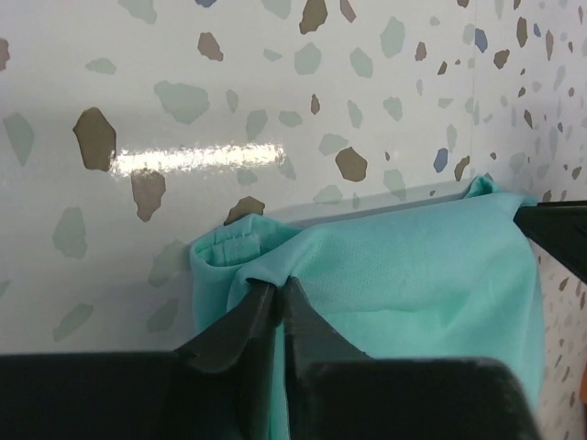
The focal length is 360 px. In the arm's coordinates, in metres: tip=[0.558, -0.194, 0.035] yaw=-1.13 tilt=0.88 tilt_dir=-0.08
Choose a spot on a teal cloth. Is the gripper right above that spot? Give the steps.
Teal cloth: at (435, 280)
Where the gripper would land: (263, 273)
Error right in the image ~ 0.084 m
Error up in the image ~ -0.007 m
Image right, in the arm's axes = (cos(yaw), sin(yaw)) = (cos(-1.13), sin(-1.13)) = (0.427, -0.904)
Image up, in the arm's axes = (-sin(yaw), cos(yaw)) = (0.904, 0.427)
Move = error right * image right + error up * image up = 0.084 * (0.427, -0.904) + (-0.007) * (0.904, 0.427) = (0.030, -0.079) m
New position = tip + move = (0.558, -0.194) + (0.030, -0.079) = (0.588, -0.273) m
Distance to move = sqrt(0.030**2 + (-0.079)**2) = 0.085 m
Lined up (within 0.02 m)? 0.085 >= 0.02, so no
